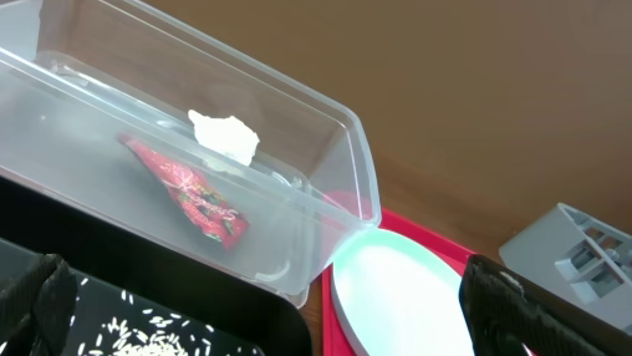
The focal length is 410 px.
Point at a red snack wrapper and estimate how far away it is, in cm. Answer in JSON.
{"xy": [219, 219], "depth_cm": 28.2}
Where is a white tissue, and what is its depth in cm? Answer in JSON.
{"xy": [224, 136], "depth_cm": 37.7}
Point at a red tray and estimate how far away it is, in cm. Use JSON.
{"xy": [454, 254], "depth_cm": 47.7}
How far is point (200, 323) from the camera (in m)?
0.265
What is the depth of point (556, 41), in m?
0.566
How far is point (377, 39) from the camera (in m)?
0.579
